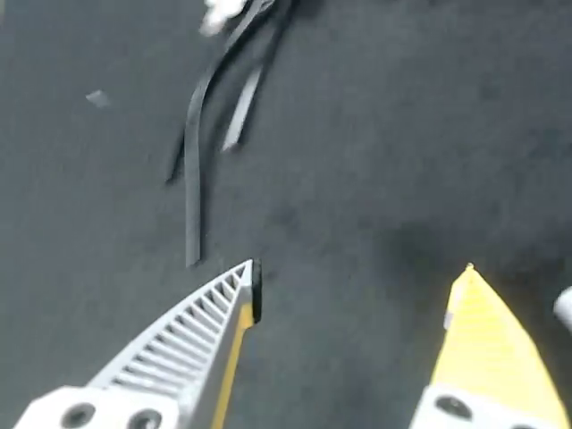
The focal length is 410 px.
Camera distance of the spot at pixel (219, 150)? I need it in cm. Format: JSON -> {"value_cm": 19.4}
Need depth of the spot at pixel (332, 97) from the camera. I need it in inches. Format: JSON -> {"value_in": 6.8}
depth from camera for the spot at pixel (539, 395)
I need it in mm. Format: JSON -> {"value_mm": 79}
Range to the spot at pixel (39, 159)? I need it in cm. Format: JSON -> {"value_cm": 24.7}
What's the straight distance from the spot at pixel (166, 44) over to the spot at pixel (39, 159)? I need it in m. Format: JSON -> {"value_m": 0.108}
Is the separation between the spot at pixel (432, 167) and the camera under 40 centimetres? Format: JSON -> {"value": true}
